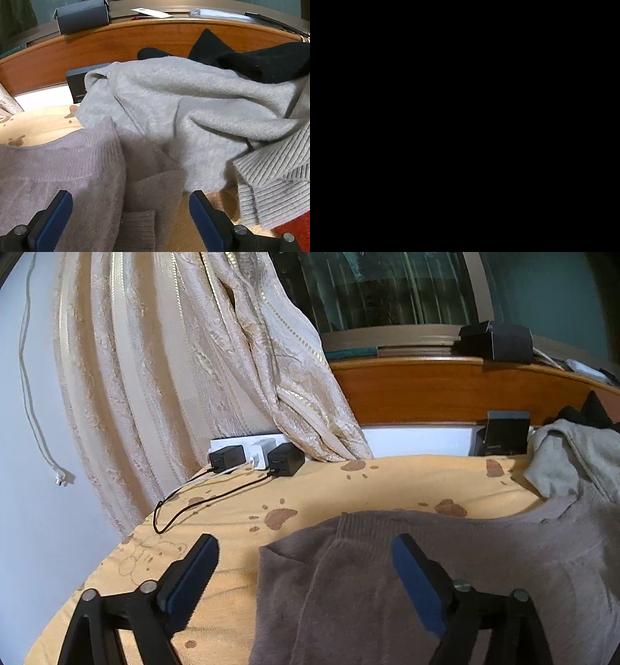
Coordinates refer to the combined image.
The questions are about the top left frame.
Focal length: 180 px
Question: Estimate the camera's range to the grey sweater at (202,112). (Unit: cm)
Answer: 16.1 cm

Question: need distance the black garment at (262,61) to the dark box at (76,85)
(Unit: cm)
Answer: 34.0 cm

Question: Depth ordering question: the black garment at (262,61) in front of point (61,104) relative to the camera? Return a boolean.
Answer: True

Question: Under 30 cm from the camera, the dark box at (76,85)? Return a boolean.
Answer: False

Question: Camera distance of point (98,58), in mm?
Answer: 354 mm

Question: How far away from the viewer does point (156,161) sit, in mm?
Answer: 176 mm

